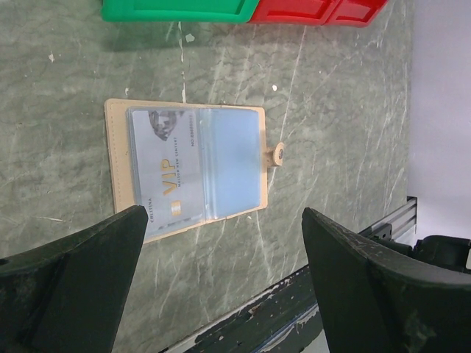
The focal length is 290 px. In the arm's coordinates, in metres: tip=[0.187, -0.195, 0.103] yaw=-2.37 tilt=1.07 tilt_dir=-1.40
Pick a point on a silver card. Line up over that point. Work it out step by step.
Silver card: at (165, 176)
Going straight down, the gripper lands at: (149, 198)
Gap right in the picture ≈ 0.015 m
Gap up in the picture ≈ 0.015 m
Picture right, in the arm's axes = (cos(yaw), sin(yaw)) = (cos(-2.37), sin(-2.37)) = (-0.717, -0.697)
Picture up, in the arm's axes = (-sin(yaw), cos(yaw)) = (0.697, -0.717)
Move = gap right × picture right + gap up × picture up = 0.015 × (-0.717, -0.697) + 0.015 × (0.697, -0.717) = (0.000, -0.021) m
New position = tip + move = (0.187, -0.195) + (0.000, -0.021) = (0.187, -0.216) m
Distance to move = √(0.000² + (-0.021)²) = 0.021 m
Lined up already (within 0.02 m)? 0.021 ≥ 0.02, so no
